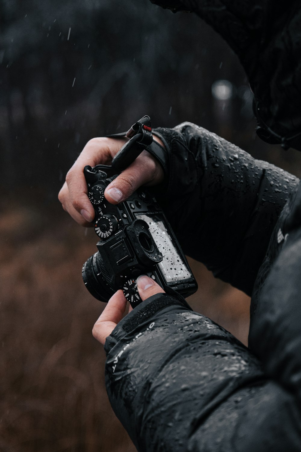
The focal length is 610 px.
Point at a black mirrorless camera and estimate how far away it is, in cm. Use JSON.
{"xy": [132, 233], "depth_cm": 52.2}
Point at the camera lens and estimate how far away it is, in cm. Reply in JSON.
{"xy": [97, 278], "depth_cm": 57.7}
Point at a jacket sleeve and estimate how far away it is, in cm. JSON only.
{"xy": [222, 202], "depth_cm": 59.3}
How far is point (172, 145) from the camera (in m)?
0.59
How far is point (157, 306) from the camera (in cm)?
45.1
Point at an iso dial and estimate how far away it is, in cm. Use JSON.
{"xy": [131, 292], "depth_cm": 51.9}
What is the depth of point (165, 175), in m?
0.58
